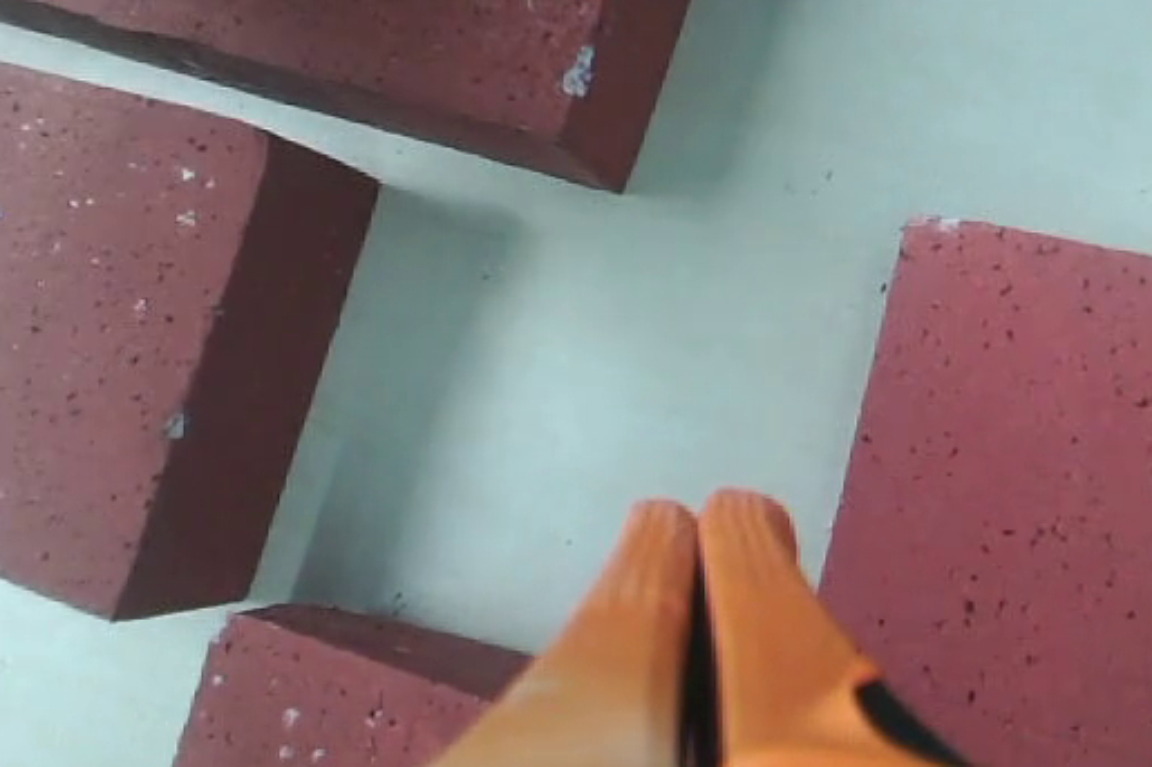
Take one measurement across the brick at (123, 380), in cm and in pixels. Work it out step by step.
Real size ~ 11.8 cm
Edge pixels: (68, 602), (190, 113)
Apparent size = sqrt((190 - 68)**2 + (602 - 113)**2) = 504 px
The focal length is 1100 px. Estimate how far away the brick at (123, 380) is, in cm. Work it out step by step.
Distance from the camera = focal length * real size / apparent size = 1100 * 11.8 / 504 = 25.8 cm
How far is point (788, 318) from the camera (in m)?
0.280
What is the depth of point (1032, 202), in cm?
27.1
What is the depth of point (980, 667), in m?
0.207
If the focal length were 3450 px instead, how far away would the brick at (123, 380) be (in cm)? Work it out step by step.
Distance from the camera = focal length * real size / apparent size = 3450 * 11.8 / 504 = 80.8 cm
